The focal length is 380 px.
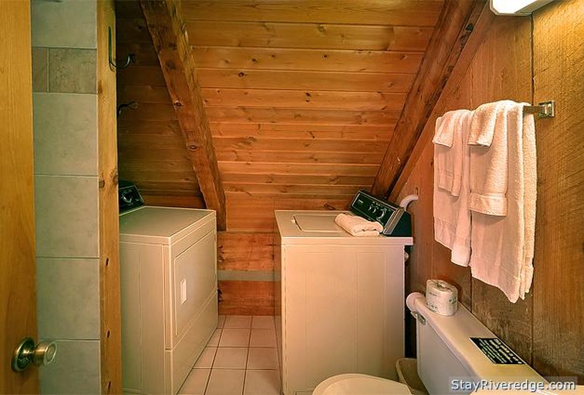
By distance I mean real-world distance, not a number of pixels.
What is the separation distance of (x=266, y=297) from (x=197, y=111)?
71.3 inches

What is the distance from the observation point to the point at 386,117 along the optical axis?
89.8 inches

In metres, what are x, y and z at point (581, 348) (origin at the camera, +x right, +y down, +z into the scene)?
(0.81, 0.43, 1.07)

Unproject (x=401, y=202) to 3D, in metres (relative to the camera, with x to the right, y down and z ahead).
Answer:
(0.67, 0.03, 2.32)

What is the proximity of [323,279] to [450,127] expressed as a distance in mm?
1043

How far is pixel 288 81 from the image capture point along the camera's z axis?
2.06 metres

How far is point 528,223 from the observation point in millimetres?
1148

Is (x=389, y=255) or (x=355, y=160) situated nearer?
(x=389, y=255)

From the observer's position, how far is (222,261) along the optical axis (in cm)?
326

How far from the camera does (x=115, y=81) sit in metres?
1.51

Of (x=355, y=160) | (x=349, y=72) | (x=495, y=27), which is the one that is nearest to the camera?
(x=495, y=27)

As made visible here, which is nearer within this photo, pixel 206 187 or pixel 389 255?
pixel 389 255

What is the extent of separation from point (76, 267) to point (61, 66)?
0.73m

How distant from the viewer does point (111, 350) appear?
1.50 meters

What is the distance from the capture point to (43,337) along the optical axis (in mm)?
1416

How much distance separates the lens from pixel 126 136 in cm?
244

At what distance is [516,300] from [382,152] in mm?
1520

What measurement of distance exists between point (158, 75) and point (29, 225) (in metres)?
1.42

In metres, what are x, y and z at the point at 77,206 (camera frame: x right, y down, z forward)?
(-0.78, 0.03, 1.39)

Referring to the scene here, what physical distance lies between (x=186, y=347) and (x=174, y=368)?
8.0 inches

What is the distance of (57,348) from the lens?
143cm

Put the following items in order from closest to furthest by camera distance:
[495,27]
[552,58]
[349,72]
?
[552,58], [495,27], [349,72]
